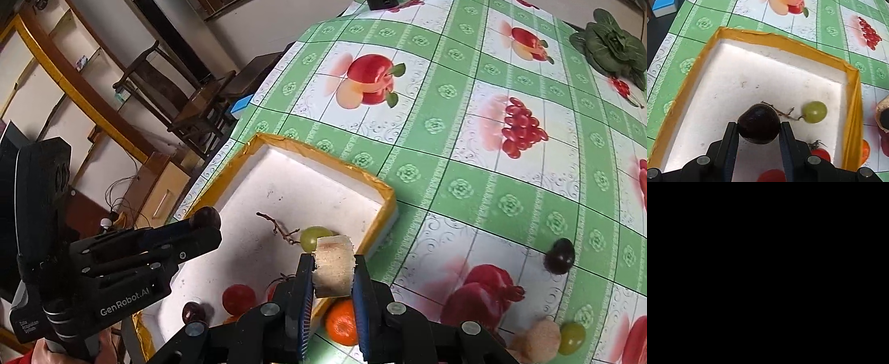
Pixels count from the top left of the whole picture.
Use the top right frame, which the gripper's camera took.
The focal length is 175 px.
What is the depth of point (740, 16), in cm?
24.5
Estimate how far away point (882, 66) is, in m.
0.264
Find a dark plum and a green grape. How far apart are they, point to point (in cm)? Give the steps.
Dark plum: pixel (759, 127), depth ≈ 11.3 cm
Green grape: pixel (813, 112), depth ≈ 18.5 cm
Difference across the image ≈ 6.1 cm
Depth difference = 18.5 - 11.3 = 7.2 cm
Distance = √(difference across the image² + depth difference²) = √(6.1² + 7.2²) = 9.4 cm
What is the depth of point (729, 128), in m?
0.108
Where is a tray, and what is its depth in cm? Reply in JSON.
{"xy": [850, 77], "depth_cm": 20.4}
